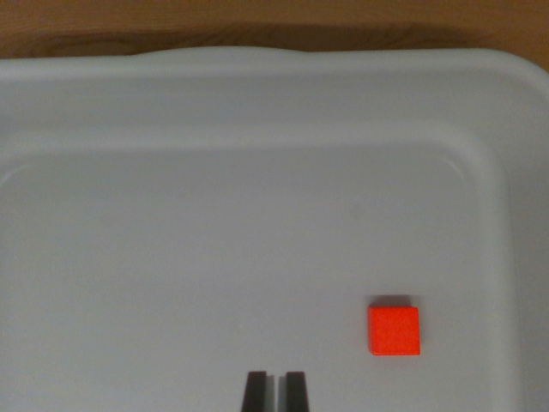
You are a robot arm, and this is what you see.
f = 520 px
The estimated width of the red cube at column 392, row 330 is 47 mm.
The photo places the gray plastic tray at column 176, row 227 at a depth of 519 mm.
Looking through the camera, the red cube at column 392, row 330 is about 496 mm away.
